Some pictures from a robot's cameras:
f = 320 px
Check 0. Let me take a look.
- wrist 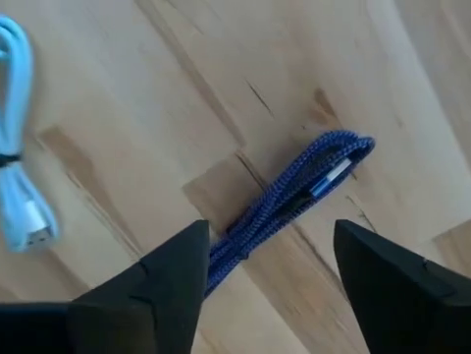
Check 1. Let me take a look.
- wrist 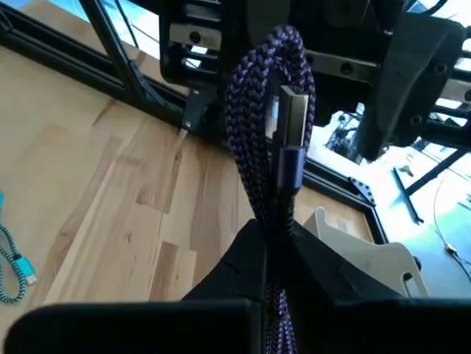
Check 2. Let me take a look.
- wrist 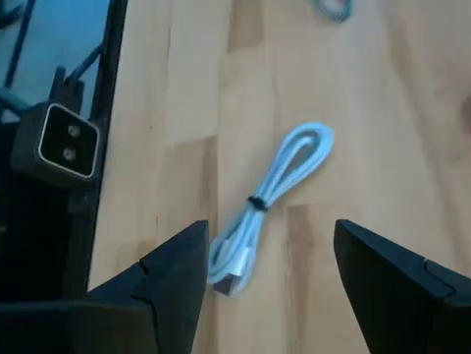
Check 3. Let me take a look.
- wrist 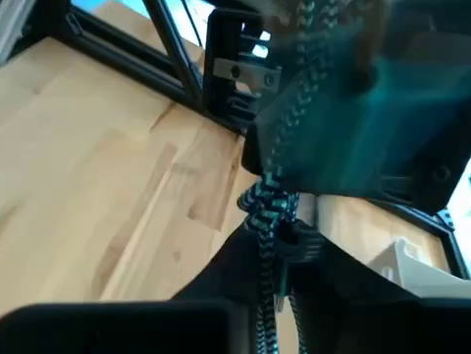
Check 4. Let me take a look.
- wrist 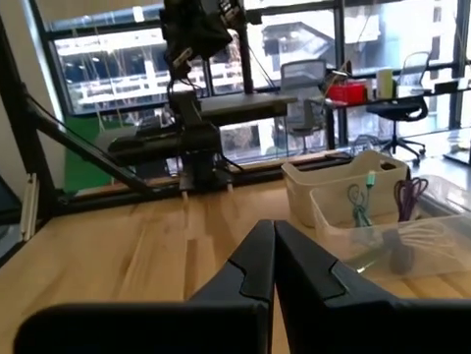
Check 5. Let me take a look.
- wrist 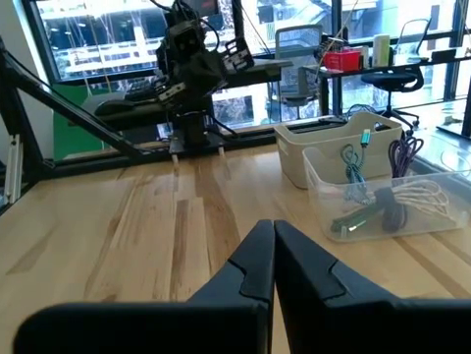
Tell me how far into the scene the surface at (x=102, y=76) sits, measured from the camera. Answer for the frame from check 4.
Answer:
3393 millimeters.
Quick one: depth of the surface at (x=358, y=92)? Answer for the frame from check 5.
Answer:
3259 millimeters.
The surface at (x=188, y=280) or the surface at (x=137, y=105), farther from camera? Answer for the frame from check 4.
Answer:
The surface at (x=137, y=105).
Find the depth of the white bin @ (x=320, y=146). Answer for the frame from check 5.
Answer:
474 millimeters.
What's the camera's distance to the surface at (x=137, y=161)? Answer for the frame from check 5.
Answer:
740 millimeters.
